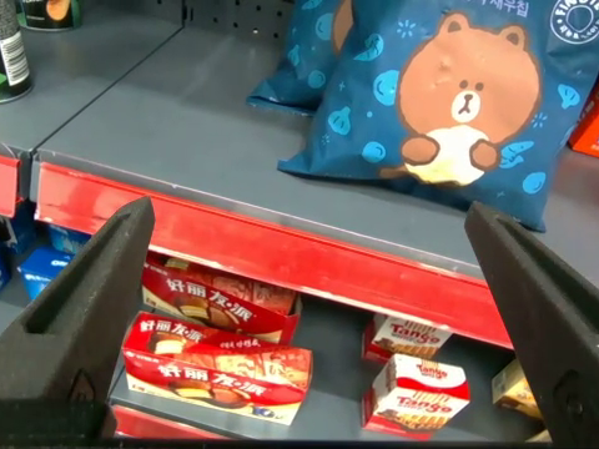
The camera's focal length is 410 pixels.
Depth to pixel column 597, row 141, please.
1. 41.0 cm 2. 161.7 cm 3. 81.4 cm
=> 1. 41.0 cm
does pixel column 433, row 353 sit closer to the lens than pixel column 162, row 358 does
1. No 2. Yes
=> 1. No
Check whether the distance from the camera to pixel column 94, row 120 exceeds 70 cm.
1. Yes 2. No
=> 2. No
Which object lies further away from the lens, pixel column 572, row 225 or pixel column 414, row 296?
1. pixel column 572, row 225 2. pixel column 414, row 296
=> 1. pixel column 572, row 225
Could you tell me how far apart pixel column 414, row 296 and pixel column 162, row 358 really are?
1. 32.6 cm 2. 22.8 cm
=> 1. 32.6 cm
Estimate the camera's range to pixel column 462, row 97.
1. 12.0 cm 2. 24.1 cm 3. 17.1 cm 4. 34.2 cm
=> 2. 24.1 cm
